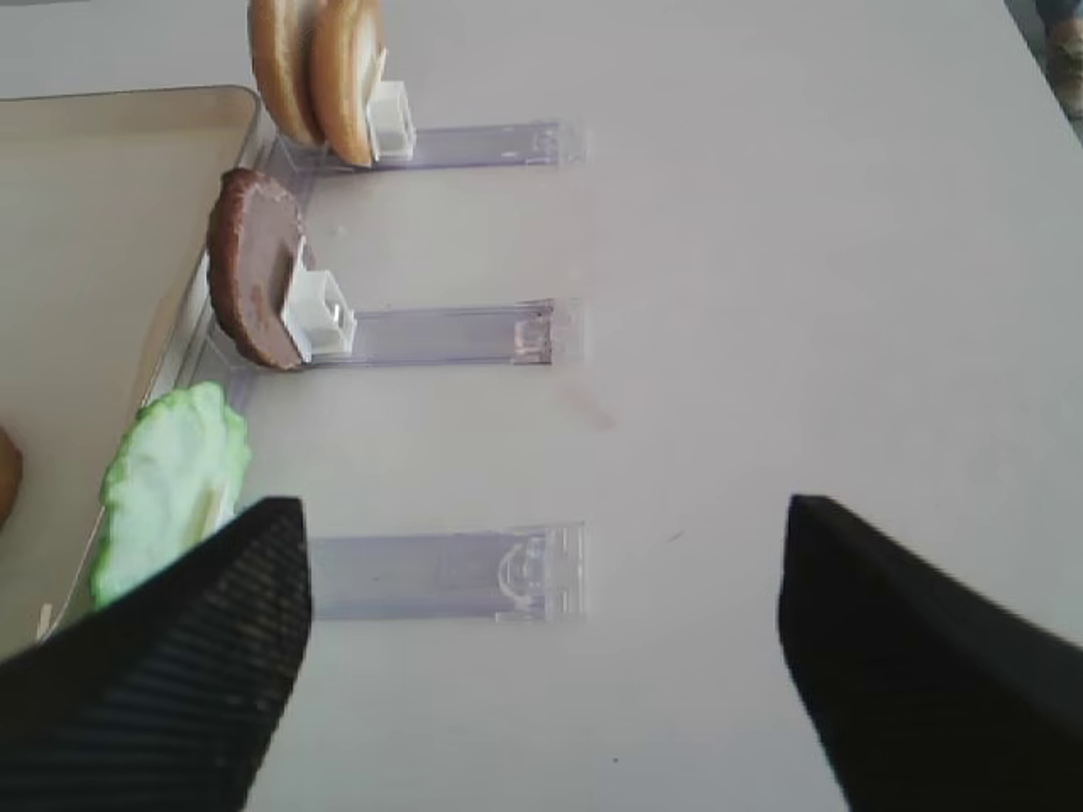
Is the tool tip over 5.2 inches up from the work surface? yes
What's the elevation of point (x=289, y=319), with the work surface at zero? about 1.5 inches
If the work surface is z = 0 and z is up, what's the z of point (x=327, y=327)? about 0.9 inches
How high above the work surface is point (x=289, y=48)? about 3.5 inches
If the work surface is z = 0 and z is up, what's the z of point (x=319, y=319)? about 1.2 inches
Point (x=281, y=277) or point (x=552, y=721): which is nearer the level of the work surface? point (x=552, y=721)
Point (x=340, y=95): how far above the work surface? about 2.6 inches
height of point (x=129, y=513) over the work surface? about 3.8 inches
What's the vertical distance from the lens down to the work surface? about 12.5 inches
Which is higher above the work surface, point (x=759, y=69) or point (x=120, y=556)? point (x=120, y=556)
